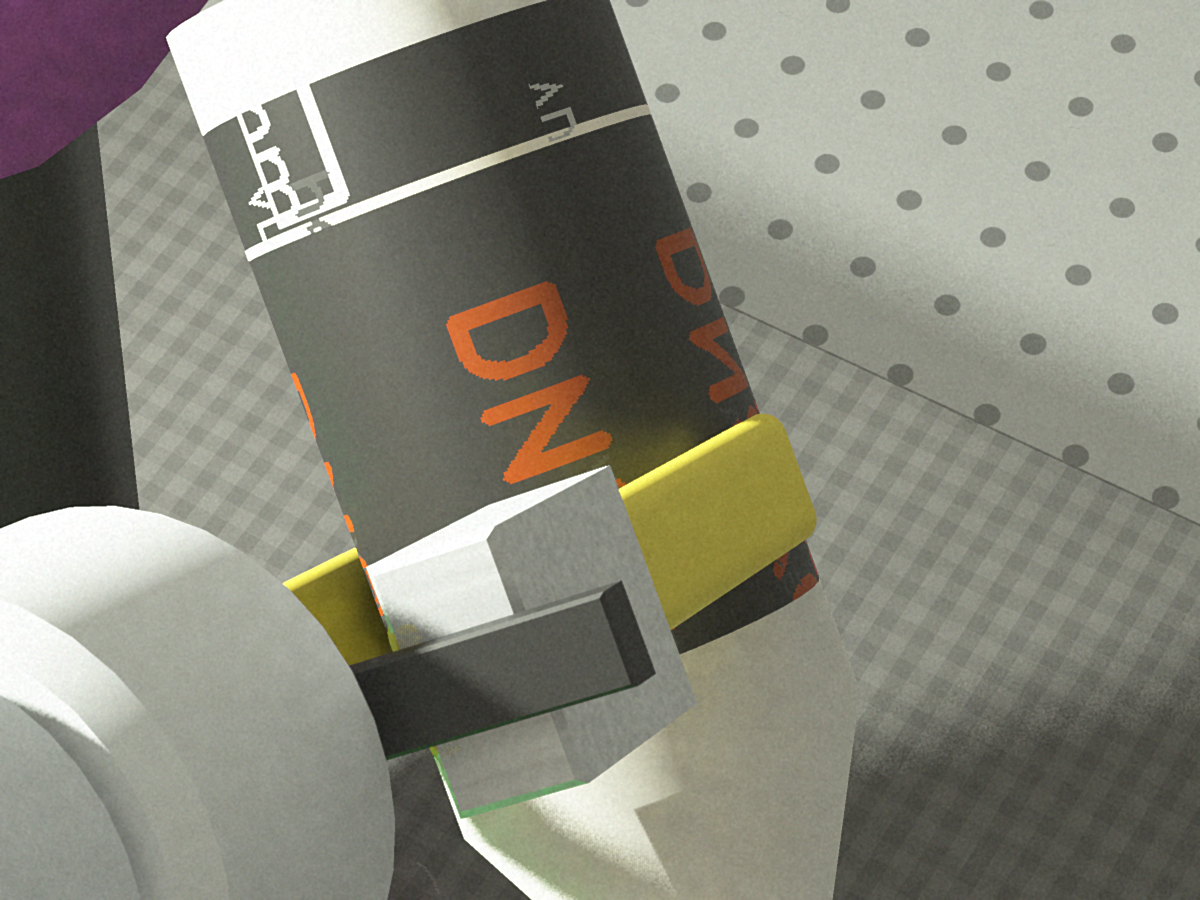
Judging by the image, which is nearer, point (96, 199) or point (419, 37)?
point (419, 37)

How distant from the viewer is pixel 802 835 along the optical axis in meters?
0.462

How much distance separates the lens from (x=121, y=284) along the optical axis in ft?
3.220

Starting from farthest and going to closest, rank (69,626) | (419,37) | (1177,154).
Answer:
(1177,154) > (419,37) > (69,626)

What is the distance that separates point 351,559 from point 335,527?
0.449m

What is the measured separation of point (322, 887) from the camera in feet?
1.105

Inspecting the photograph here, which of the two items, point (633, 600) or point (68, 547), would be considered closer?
point (68, 547)

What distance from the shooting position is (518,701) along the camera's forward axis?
34.7 cm

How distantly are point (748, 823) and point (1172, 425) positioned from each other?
1.291m

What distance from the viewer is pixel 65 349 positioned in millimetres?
591

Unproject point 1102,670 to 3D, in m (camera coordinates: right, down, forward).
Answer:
(0.138, 0.060, 0.889)

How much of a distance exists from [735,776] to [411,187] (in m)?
0.093

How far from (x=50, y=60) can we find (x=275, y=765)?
8.25 inches

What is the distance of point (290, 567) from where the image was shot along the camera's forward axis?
36.35 inches

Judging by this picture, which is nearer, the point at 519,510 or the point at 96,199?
the point at 519,510

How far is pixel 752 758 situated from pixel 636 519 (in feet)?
0.188

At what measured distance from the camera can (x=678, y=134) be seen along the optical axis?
183.9 cm

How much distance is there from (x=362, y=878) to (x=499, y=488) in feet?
0.357

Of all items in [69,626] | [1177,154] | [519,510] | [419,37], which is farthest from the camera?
[1177,154]

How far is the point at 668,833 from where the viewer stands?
0.451 metres

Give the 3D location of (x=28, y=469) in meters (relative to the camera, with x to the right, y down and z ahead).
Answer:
(-0.106, 0.004, 0.603)

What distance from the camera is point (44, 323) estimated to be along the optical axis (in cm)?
58.0

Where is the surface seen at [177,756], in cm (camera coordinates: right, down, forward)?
(-4.1, 3.0, 31.8)
